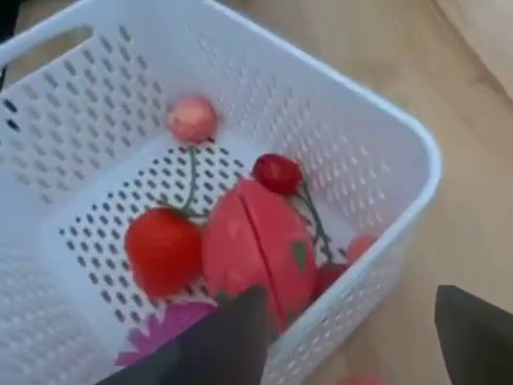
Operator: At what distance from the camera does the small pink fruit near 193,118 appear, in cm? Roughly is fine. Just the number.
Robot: 24
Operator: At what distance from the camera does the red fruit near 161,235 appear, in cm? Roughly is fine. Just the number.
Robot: 18
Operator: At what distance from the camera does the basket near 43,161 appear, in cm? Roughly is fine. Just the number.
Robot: 22
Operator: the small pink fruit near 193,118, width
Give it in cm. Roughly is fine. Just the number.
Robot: 3
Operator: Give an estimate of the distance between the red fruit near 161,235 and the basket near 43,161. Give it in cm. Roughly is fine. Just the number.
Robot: 9
